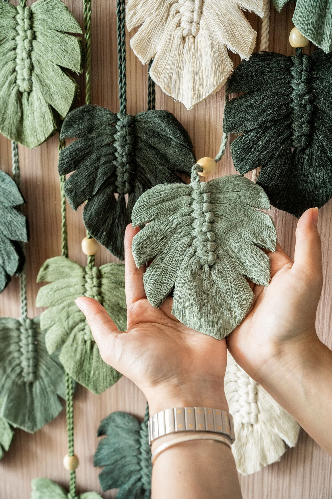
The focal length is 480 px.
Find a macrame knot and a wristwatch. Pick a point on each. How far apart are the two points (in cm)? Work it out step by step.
Macrame knot: at (202, 220), depth ~ 33.8 cm
Wristwatch: at (191, 422), depth ~ 31.0 cm
Gap in the image plane ~ 13.3 cm
Depth gap = 33.8 - 31.0 = 2.8 cm
Distance = sqrt(gap in the image plane**2 + depth gap**2) = sqrt(13.3**2 + 2.8**2) = 13.6 cm
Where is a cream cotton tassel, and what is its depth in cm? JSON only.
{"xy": [256, 422], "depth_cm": 40.5}
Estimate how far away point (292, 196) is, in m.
0.361
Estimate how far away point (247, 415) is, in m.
0.405
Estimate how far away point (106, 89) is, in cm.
40.1
